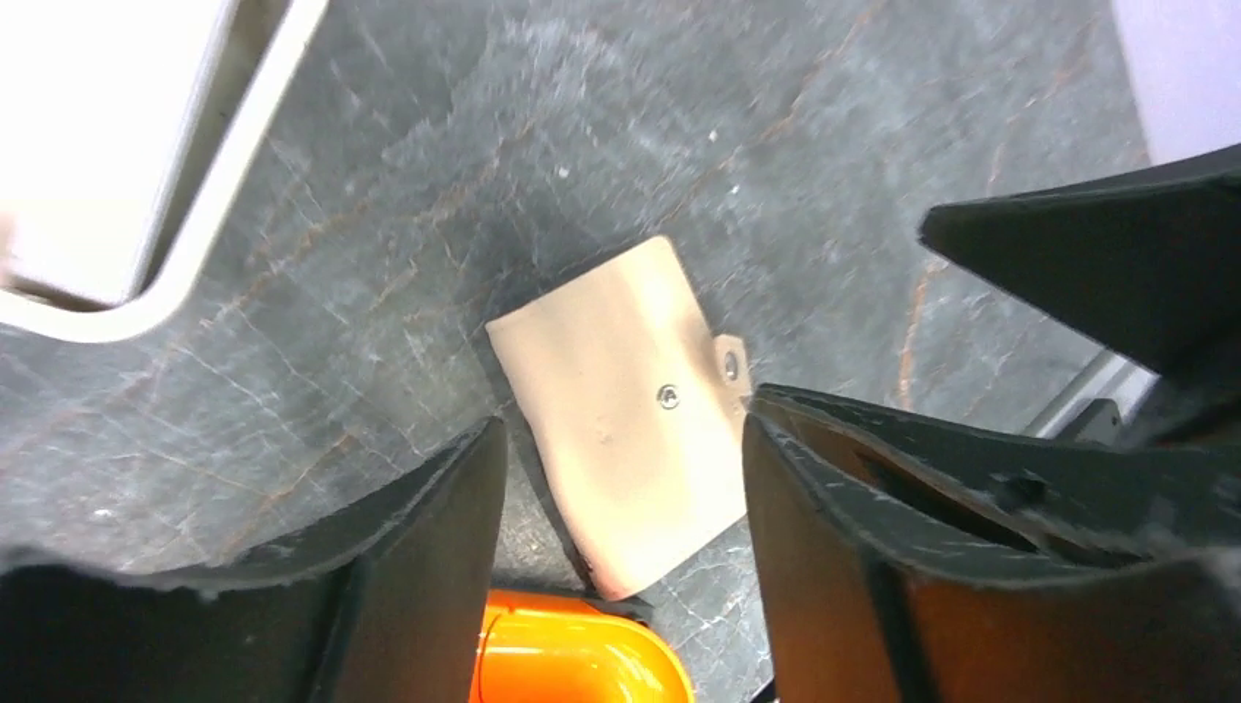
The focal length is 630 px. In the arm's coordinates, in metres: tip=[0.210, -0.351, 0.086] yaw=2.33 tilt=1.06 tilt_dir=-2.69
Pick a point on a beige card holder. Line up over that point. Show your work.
Beige card holder: pixel (631, 384)
Where the gripper would land: (531, 429)
Error right in the image ≈ 0.032 m
Error up in the image ≈ 0.015 m
Image right, in the arm's axes = (cos(yaw), sin(yaw)) = (cos(2.33), sin(2.33)) = (-0.688, 0.725)
Image up, in the arm's axes = (-sin(yaw), cos(yaw)) = (-0.725, -0.688)
Move = error right · image right + error up · image up = 0.032 · (-0.688, 0.725) + 0.015 · (-0.725, -0.688) = (-0.033, 0.013) m
Target = tip + move = (0.210, -0.351) + (-0.033, 0.013) = (0.177, -0.338) m
Length of the move = √((-0.033)² + 0.013²) = 0.035 m
Lined up already (within 0.02 m)? 0.035 ≥ 0.02, so no
